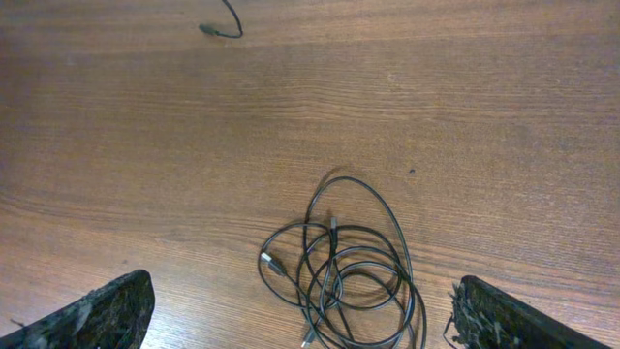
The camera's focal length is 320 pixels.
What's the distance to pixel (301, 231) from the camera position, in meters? Estimated at 0.358 meters.
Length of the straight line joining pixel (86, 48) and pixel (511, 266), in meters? Estimated: 0.683 meters.
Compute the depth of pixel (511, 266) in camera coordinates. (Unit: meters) About 0.296 meters.
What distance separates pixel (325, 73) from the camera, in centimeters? The camera is 39.7 centimeters from pixel (325, 73).
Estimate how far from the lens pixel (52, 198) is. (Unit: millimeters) 468 millimeters.
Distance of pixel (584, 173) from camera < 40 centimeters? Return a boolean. True
